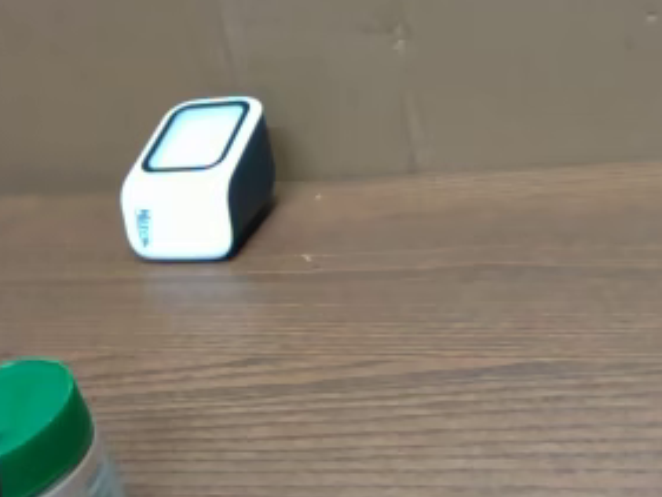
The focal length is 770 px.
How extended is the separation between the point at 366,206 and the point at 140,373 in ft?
0.761

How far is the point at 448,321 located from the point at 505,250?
3.31 inches

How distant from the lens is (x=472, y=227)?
548mm

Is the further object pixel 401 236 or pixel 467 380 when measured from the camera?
pixel 401 236

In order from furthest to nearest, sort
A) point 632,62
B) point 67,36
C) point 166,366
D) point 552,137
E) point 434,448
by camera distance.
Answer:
point 67,36
point 552,137
point 632,62
point 166,366
point 434,448

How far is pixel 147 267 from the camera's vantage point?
594 mm

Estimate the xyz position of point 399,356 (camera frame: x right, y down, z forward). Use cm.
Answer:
(3.9, 6.1, 43.2)

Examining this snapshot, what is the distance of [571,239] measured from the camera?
1.662 ft

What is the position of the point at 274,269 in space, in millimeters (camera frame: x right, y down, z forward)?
(-39, 14, 549)

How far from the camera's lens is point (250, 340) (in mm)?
478

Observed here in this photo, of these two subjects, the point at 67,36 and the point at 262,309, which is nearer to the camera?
the point at 262,309

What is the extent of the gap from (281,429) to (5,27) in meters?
0.521

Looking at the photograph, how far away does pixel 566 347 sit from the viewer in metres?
0.407

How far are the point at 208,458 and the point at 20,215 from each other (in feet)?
1.466

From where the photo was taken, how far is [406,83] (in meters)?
0.621

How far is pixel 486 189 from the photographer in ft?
1.969

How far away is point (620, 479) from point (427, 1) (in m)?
0.392

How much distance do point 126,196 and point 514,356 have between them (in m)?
0.320

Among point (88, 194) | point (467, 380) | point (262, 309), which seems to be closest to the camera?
point (467, 380)

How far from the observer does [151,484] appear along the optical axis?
384mm

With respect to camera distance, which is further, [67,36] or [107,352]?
[67,36]

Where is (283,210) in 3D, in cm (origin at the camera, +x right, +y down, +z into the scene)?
(-3.7, -3.2, 63.9)

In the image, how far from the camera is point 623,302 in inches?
16.94
